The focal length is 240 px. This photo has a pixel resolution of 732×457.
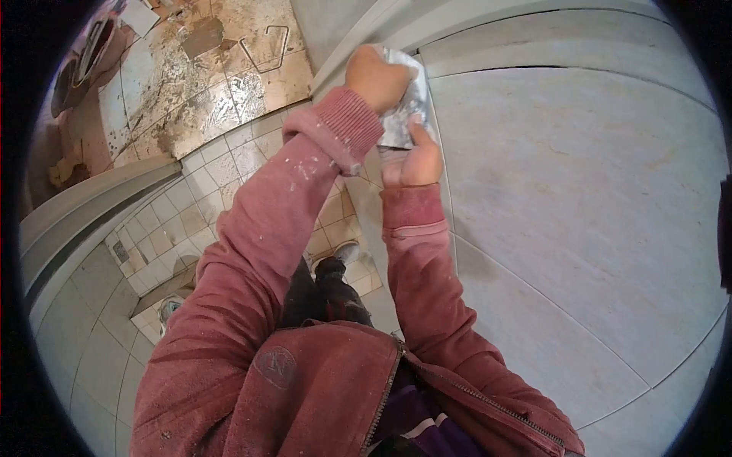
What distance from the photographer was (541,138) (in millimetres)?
157

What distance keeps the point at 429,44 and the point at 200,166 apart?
3.214 ft

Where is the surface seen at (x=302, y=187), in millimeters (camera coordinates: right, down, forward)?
(-66, -41, 198)

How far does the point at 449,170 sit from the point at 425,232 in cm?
12.2

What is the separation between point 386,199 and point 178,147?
93.1 cm

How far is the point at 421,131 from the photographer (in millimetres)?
247

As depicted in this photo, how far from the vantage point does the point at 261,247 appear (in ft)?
0.631

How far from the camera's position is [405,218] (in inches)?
9.89

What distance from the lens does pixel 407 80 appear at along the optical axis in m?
0.198

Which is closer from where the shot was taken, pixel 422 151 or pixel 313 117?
pixel 313 117

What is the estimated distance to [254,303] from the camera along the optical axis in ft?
0.571

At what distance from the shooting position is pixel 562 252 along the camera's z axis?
0.185 metres

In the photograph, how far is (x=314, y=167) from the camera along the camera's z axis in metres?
0.194

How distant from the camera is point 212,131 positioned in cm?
67.7

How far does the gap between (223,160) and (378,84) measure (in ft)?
2.955

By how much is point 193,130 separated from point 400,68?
89.7 cm

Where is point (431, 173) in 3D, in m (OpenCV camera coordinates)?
(0.058, -0.066, 0.246)

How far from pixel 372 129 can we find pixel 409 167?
6.6 cm

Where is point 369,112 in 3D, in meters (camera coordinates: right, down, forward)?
(-0.008, -0.108, 0.189)
